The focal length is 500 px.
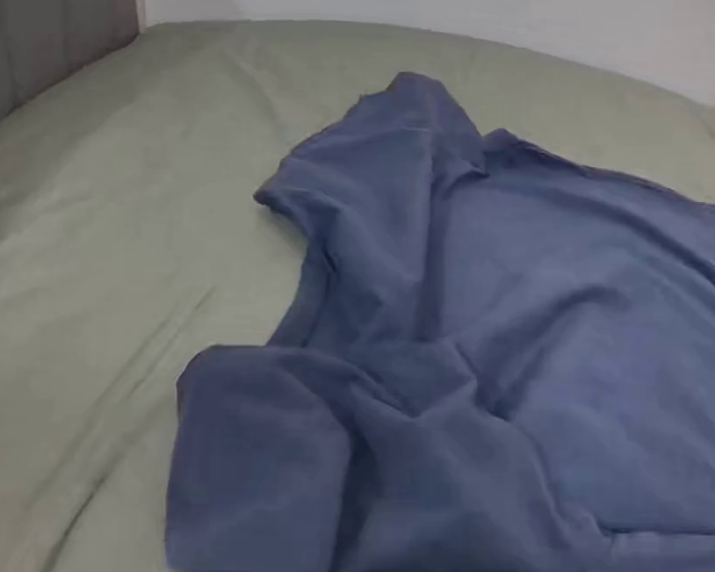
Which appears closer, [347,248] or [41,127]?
[347,248]

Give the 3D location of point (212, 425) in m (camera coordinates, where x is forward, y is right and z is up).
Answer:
(0.185, -0.057, -0.054)

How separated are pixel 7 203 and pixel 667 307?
21.52 inches

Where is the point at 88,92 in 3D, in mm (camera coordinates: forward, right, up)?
(623, -377, 291)

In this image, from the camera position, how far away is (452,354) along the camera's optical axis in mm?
247

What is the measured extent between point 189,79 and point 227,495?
63.0 centimetres

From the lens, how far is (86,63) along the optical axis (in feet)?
2.52

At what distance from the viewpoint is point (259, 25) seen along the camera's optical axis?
3.130 feet

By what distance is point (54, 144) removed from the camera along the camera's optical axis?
47.9 cm

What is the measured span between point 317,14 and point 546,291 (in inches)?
37.53

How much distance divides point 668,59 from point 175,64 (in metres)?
1.07

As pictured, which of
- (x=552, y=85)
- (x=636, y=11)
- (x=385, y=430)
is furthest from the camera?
(x=636, y=11)

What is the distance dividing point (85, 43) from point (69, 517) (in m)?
0.87

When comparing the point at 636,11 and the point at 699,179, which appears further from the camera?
the point at 636,11

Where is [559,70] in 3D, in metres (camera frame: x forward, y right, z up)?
(0.884, 0.389, 0.434)

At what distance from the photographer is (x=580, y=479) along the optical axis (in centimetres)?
20.4

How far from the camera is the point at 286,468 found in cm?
17.0

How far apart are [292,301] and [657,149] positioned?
0.60 m

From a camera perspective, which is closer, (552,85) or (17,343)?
(17,343)

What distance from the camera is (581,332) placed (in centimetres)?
27.7

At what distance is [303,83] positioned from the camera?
0.62 m

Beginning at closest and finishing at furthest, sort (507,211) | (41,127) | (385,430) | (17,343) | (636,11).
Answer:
(385,430) → (17,343) → (507,211) → (41,127) → (636,11)

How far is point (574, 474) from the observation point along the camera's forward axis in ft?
0.68
